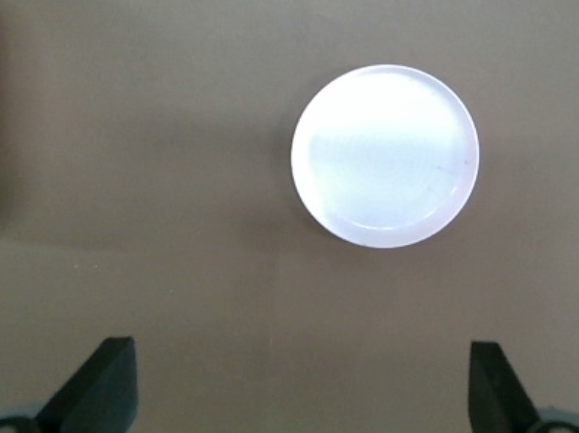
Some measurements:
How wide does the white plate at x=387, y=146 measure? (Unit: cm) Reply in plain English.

18.6 centimeters or so.

